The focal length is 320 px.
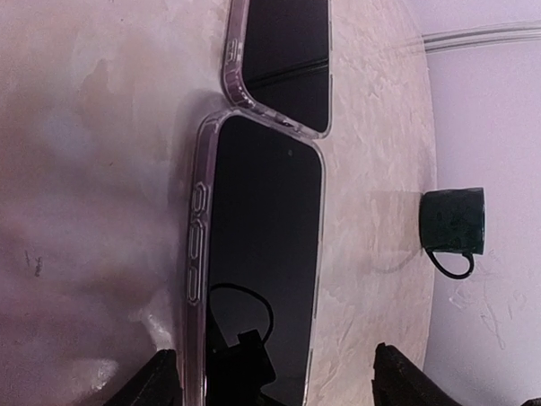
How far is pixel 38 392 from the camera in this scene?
0.204 ft

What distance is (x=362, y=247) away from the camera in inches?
9.02

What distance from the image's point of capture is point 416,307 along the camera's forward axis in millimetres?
384

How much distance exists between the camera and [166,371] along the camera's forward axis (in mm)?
82

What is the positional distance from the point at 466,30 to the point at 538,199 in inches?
14.44

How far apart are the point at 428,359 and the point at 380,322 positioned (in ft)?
1.304

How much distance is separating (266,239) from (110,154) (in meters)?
0.068

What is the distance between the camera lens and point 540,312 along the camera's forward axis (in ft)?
1.327

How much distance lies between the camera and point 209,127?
109 mm

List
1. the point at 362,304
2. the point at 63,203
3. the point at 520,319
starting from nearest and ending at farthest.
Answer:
the point at 63,203 < the point at 362,304 < the point at 520,319

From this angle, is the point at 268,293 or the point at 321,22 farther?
the point at 321,22

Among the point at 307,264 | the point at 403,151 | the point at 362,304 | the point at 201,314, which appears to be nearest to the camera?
the point at 201,314

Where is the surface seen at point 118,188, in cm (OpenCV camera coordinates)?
(-4.6, -0.5, 8.9)

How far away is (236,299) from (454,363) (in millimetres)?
604

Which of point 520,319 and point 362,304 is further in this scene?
point 520,319

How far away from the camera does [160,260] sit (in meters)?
0.100

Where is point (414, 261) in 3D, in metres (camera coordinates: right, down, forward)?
(0.182, 0.073, 0.367)

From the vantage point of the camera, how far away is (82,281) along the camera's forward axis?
3.09 inches

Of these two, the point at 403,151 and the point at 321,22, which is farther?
the point at 403,151

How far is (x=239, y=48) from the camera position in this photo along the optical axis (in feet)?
0.389

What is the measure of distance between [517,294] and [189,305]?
600 mm

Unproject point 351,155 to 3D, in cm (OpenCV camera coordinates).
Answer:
(5.6, -3.3, 21.6)

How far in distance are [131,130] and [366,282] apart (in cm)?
20.5
